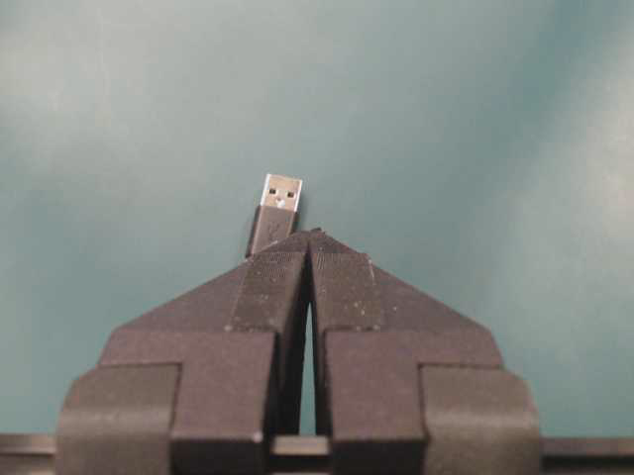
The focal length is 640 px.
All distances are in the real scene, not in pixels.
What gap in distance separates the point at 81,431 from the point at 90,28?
6.75 inches

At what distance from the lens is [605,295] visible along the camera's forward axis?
0.210m

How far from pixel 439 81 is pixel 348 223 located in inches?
2.28

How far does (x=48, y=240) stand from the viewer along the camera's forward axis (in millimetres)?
190

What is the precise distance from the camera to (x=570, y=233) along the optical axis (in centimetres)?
21.2

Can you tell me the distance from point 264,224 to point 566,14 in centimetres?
13.0

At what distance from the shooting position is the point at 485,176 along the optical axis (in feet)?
0.695

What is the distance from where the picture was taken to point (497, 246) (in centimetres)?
20.8

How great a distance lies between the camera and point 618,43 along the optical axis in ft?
0.735

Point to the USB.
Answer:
(278, 210)

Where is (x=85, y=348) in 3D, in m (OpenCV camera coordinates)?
(-0.066, 0.030, 0.185)

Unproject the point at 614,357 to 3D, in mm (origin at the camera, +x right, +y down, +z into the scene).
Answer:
(95, 35, 204)

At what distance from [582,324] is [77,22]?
18.9 cm

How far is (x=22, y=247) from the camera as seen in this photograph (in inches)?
7.47

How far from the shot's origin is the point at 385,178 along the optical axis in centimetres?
20.8
